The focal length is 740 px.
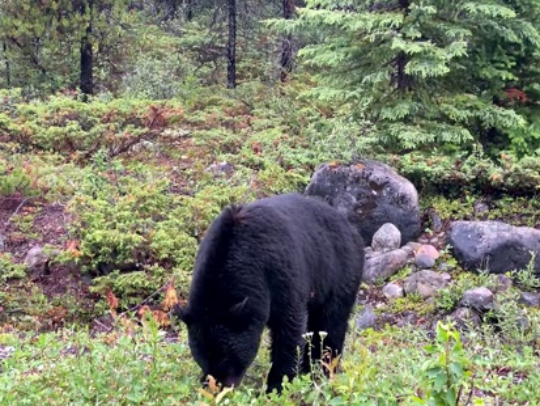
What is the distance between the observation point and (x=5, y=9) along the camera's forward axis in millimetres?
18448

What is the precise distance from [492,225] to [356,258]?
5.29m

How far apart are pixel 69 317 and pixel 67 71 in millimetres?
11609

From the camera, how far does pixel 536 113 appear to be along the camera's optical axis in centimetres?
1368

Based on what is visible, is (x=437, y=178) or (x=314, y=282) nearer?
(x=314, y=282)

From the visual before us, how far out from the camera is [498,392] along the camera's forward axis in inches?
201

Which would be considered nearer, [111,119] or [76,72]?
[111,119]

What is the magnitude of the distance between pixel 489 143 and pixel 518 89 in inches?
43.7

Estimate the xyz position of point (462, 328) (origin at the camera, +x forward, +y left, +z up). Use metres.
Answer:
(9.35, -2.44, -1.59)

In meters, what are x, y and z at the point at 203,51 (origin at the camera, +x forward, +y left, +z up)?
(22.40, 2.00, 4.54)

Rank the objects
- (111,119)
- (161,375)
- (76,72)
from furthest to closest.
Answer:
1. (76,72)
2. (111,119)
3. (161,375)

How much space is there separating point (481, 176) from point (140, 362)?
8331 mm

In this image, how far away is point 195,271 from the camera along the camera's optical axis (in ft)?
16.7

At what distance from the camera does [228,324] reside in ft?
15.8

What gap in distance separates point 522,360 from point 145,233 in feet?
18.8

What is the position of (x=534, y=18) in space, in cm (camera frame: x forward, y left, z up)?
(1373, -493, 343)

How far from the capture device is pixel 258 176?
12.5 metres

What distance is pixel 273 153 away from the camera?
46.1ft

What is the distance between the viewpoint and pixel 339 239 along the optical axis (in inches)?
242

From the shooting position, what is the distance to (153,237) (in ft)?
33.4

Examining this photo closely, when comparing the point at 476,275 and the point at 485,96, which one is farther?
the point at 485,96

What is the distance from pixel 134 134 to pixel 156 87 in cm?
460

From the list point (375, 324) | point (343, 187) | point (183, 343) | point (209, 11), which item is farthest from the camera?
point (209, 11)
